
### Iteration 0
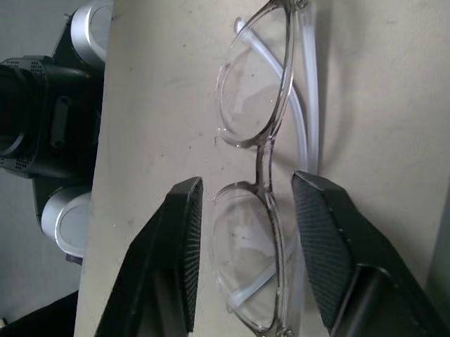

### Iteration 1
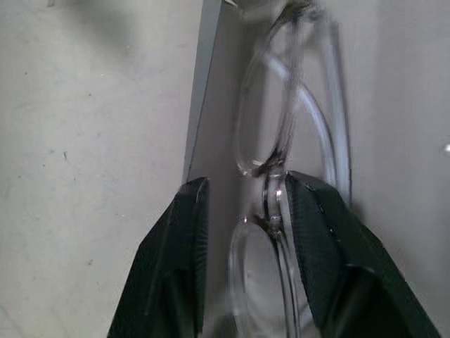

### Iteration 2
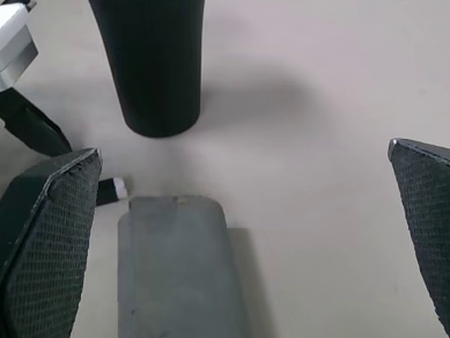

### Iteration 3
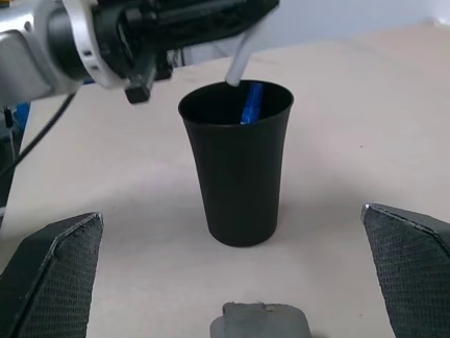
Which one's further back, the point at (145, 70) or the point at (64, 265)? The point at (145, 70).
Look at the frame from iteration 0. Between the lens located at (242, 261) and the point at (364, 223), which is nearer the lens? The point at (364, 223).
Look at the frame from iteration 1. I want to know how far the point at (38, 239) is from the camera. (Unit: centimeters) 14.5 centimetres.
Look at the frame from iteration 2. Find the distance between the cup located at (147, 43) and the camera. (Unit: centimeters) 27.0 centimetres.
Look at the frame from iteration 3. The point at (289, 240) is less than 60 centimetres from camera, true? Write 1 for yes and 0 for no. 1
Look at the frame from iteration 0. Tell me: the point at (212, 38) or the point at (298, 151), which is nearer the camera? The point at (298, 151).
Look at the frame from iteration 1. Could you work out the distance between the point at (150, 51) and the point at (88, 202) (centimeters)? 8.0 centimetres.
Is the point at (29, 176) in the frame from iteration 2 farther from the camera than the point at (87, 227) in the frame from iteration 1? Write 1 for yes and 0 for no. 0
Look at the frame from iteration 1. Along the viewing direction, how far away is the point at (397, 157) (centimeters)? 8.9 centimetres.
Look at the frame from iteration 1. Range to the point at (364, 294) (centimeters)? 6.1 centimetres.
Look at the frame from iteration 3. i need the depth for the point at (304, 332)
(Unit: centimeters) 22.2 centimetres.
